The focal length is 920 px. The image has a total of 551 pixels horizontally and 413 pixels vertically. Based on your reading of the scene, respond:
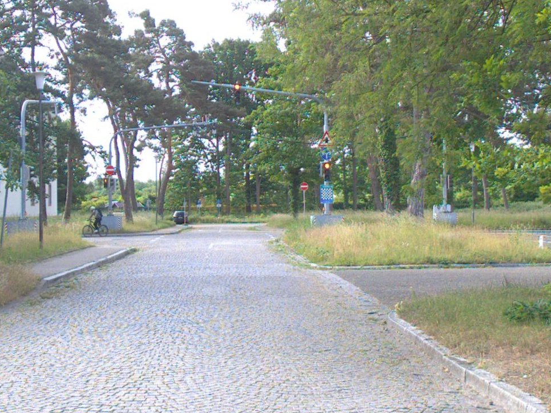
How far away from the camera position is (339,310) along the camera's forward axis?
46.0 ft

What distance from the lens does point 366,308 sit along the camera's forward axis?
14694mm

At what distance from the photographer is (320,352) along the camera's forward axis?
9.93 metres

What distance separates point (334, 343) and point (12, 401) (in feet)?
14.2

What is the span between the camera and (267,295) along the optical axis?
16093mm

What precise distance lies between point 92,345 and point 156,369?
73.8 inches

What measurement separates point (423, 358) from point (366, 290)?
24.4 feet

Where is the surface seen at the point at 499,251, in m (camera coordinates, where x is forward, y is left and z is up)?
(25.07, -6.09, -1.17)

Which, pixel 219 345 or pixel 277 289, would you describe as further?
pixel 277 289

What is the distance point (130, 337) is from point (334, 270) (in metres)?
12.3

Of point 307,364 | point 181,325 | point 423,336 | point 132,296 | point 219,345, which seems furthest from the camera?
point 132,296

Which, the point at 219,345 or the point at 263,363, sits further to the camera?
the point at 219,345

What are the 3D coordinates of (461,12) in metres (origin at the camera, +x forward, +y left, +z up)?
(14.30, -2.88, 2.87)

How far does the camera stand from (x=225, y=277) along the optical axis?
66.1 feet

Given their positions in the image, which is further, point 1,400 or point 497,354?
point 497,354

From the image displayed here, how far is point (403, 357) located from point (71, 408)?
159 inches

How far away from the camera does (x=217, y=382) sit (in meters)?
8.00

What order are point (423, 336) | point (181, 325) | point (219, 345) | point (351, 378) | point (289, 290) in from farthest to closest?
point (289, 290), point (181, 325), point (423, 336), point (219, 345), point (351, 378)

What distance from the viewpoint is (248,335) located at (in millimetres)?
11189

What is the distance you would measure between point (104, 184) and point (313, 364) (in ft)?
171

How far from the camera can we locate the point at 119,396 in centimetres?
748

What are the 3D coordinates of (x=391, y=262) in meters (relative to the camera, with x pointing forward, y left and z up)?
(24.23, -3.05, -1.40)

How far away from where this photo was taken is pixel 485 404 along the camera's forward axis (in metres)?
7.28
